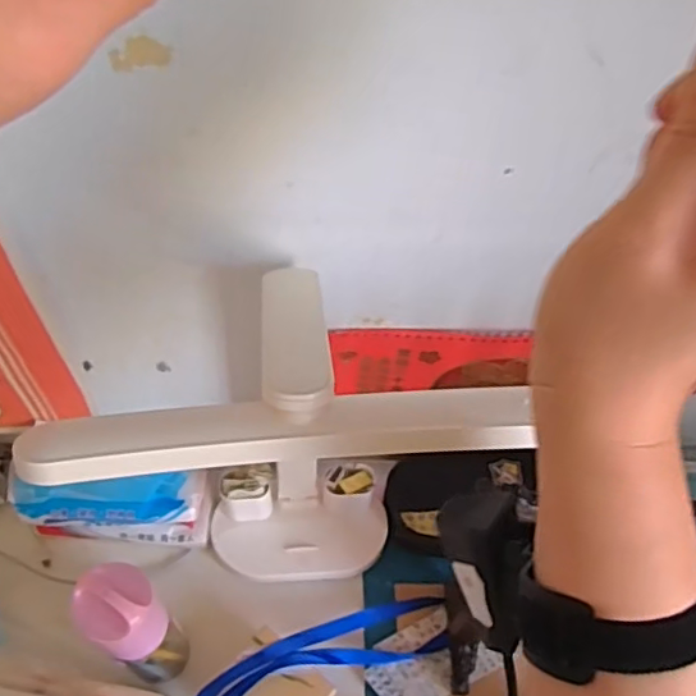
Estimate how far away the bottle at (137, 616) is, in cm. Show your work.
Edge pixels: (91, 568), (164, 682)
Physical size ≈ 10.9 cm
Size in the image = √((164 - 91)² + (682 - 568)²) = 135 px
Focal length ≈ 720 px
Distance from the camera = focal length × physical size / size in the image = 720 × 10.9 / 135 = 58.1 cm
